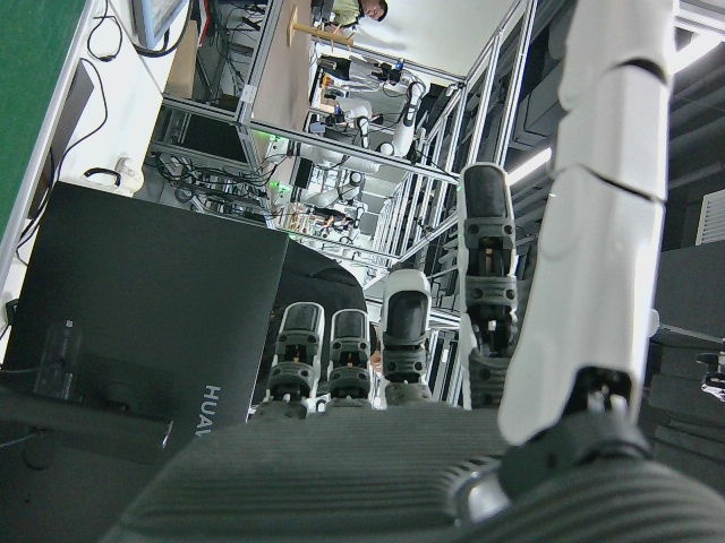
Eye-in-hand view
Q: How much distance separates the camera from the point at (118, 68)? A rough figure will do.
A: Roughly 98 cm
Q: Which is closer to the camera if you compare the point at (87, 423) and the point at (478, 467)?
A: The point at (478, 467)
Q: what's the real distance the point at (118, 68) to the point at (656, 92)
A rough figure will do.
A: Roughly 109 cm
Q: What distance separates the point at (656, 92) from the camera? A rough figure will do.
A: Roughly 8 cm
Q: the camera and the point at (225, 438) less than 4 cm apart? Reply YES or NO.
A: NO
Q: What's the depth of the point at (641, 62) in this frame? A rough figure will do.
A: Roughly 8 cm
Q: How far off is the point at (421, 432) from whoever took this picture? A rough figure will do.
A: Roughly 10 cm
